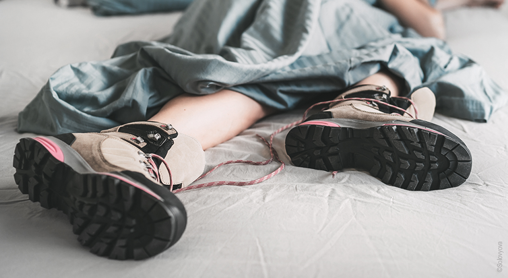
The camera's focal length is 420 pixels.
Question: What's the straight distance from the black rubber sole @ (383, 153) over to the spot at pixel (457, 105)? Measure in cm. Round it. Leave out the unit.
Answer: 35

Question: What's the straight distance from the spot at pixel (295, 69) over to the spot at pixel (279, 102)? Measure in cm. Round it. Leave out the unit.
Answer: 8

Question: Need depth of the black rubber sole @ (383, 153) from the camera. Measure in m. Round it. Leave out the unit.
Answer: 0.67

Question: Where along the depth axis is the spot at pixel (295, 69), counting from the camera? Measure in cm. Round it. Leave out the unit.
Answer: 87

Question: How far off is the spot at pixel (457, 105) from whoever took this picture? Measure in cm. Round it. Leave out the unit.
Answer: 91

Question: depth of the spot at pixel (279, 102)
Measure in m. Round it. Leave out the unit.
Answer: 0.90

